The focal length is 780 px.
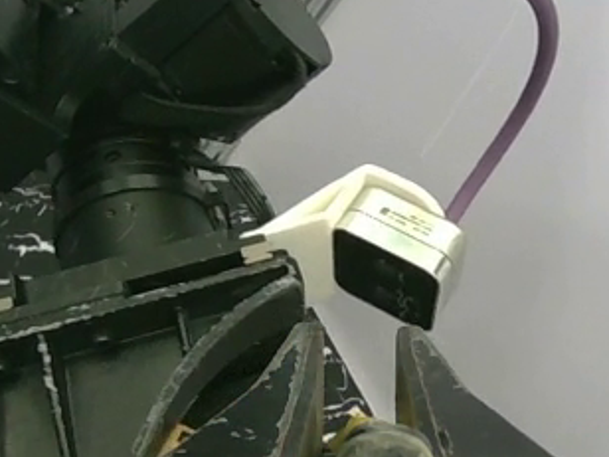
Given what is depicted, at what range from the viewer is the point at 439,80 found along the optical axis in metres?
0.827

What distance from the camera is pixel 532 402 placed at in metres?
0.755

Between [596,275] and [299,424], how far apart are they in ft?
2.214

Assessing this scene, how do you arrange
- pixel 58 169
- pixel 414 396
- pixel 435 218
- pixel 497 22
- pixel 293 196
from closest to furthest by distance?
pixel 414 396 → pixel 435 218 → pixel 58 169 → pixel 497 22 → pixel 293 196

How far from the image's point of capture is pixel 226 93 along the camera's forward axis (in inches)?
11.54

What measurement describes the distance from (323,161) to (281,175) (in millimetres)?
74

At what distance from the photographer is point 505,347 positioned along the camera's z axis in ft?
2.546

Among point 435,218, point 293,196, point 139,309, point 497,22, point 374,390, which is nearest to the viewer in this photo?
point 139,309

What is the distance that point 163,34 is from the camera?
27.6cm

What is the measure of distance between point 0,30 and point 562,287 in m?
0.597

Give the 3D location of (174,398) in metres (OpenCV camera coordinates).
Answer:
(-0.037, 0.049, 0.228)

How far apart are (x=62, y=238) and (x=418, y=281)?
0.432 feet

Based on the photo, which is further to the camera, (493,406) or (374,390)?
(374,390)

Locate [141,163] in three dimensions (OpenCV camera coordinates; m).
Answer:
(-0.060, -0.024, 0.291)

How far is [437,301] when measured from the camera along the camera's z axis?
0.265 meters

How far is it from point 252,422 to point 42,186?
0.781 metres

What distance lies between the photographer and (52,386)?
23.2 cm

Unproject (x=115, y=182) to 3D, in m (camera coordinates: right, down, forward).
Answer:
(-0.067, -0.016, 0.285)

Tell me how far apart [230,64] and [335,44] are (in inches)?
26.34

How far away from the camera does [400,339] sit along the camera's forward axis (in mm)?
129

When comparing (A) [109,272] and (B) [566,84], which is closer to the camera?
(A) [109,272]

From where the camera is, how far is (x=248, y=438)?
3.49 inches

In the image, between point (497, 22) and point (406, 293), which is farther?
point (497, 22)
